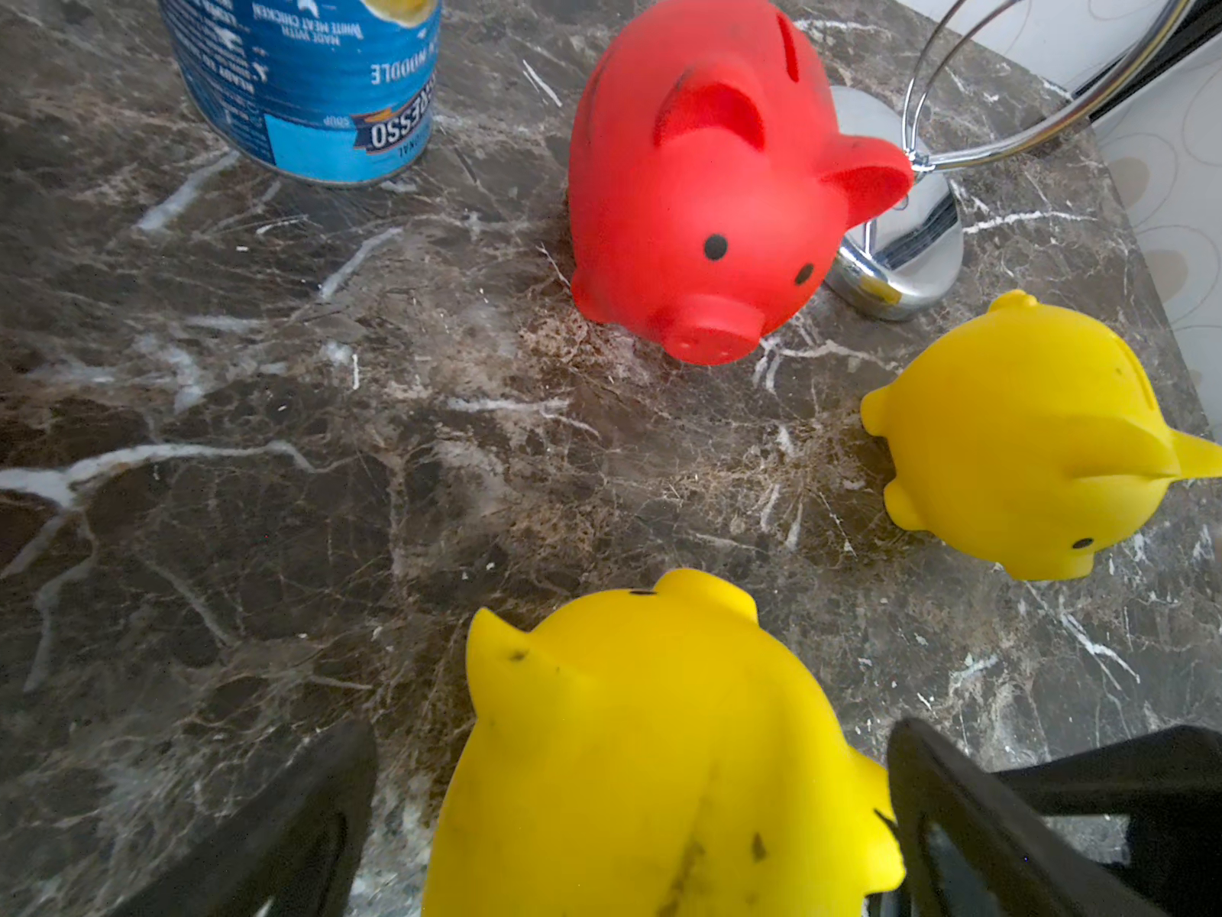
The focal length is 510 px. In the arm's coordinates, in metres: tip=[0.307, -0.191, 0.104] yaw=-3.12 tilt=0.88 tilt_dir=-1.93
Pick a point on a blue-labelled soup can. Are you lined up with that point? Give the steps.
Blue-labelled soup can: pixel (311, 78)
Spot straight below the gripper: (612, 741)
Gap right in the picture ≈ -0.085 m
Gap up in the picture ≈ 0.170 m
Picture right, in the arm's axes = (cos(yaw), sin(yaw)) = (cos(-3.12), sin(-3.12)) = (-1.000, -0.022)
Picture up, in the arm's axes = (-sin(yaw), cos(yaw)) = (0.022, -1.000)
Move = gap right × picture right + gap up × picture up = -0.085 × (-1.000, -0.022) + 0.170 × (0.022, -1.000) = (0.089, -0.168) m
New position = tip + move = (0.307, -0.191) + (0.089, -0.168) = (0.396, -0.359) m
Length of the move = √(0.089² + (-0.168)²) = 0.190 m
Lined up (within 0.02 m)? 0.190 ≥ 0.02, so no
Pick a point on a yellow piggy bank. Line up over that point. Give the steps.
Yellow piggy bank: pixel (1034, 444)
Spot straight below the gripper: (612, 741)
Gap right in the picture ≈ 0.184 m
Gap up in the picture ≈ 0.087 m
Picture right, in the arm's axes = (cos(yaw), sin(yaw)) = (cos(-3.12), sin(-3.12)) = (-1.000, -0.022)
Picture up, in the arm's axes = (-sin(yaw), cos(yaw)) = (0.022, -1.000)
Move = gap right × picture right + gap up × picture up = 0.184 × (-1.000, -0.022) + 0.087 × (0.022, -1.000) = (-0.182, -0.091) m
New position = tip + move = (0.307, -0.191) + (-0.182, -0.091) = (0.125, -0.282) m
Length of the move = √((-0.182)² + (-0.091)²) = 0.203 m
Lined up before the move (within 0.02 m)? 0.203 ≥ 0.02, so no
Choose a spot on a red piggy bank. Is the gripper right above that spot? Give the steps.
Red piggy bank: pixel (723, 186)
Spot straight below the gripper: (612, 741)
Gap right in the picture ≈ 0.030 m
Gap up in the picture ≈ 0.135 m
Picture right, in the arm's axes = (cos(yaw), sin(yaw)) = (cos(-3.12), sin(-3.12)) = (-1.000, -0.022)
Picture up, in the arm's axes = (-sin(yaw), cos(yaw)) = (0.022, -1.000)
Move = gap right × picture right + gap up × picture up = 0.030 × (-1.000, -0.022) + 0.135 × (0.022, -1.000) = (-0.027, -0.136) m
New position = tip + move = (0.307, -0.191) + (-0.027, -0.136) = (0.280, -0.327) m
Length of the move = √((-0.027)² + (-0.136)²) = 0.139 m
Lined up (within 0.02 m)? 0.139 ≥ 0.02, so no
